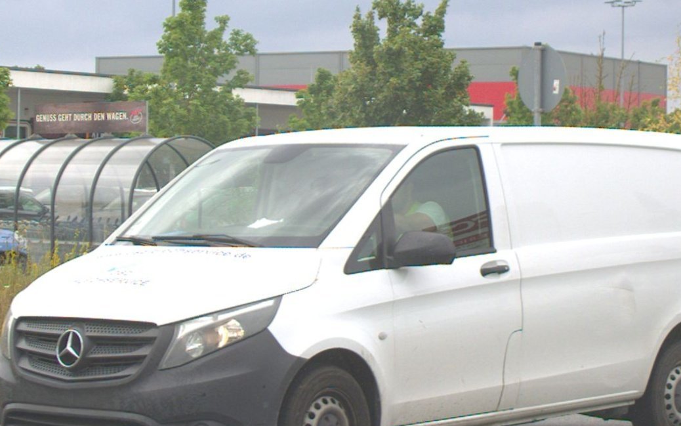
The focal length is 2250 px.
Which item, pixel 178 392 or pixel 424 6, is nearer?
pixel 178 392

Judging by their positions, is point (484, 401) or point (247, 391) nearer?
point (247, 391)

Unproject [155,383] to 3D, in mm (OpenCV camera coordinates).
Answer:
(-913, 839, 11124)

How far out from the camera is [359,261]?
445 inches

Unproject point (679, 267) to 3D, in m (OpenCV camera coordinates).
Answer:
(1.95, 0.31, 13.06)

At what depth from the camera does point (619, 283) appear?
1261cm

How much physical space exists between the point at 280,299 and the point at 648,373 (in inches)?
109

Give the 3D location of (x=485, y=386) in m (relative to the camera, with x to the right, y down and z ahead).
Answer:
(0.75, 0.90, 11.77)

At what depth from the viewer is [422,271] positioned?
11466 millimetres

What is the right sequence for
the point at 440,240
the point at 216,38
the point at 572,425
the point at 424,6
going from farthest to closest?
the point at 216,38 → the point at 424,6 → the point at 572,425 → the point at 440,240

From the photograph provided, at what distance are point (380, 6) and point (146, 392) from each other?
25.3 meters

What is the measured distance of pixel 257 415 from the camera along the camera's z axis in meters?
10.9

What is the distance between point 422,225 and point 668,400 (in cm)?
240

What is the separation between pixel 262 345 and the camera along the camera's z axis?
11011mm

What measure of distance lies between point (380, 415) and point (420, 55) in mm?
24466

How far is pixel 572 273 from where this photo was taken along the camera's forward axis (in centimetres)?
1227

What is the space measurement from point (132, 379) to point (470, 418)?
179 centimetres

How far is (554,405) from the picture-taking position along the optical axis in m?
12.2

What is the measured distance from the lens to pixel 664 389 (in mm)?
13003

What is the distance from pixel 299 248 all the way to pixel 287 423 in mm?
1096

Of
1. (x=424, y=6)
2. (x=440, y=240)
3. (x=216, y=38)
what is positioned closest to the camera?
(x=440, y=240)

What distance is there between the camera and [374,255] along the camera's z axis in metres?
11.4

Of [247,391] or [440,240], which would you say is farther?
[440,240]
